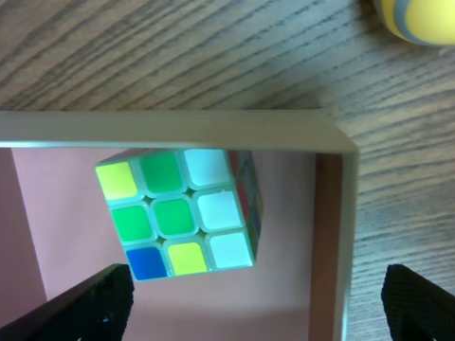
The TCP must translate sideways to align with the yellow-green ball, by 6.3 centimetres right.
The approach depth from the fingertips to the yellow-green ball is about 5.1 centimetres.
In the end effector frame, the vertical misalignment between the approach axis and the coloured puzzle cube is 1.2 centimetres up.
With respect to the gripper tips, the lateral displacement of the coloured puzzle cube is 2.8 centimetres left.
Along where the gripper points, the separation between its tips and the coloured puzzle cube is 3.4 centimetres.
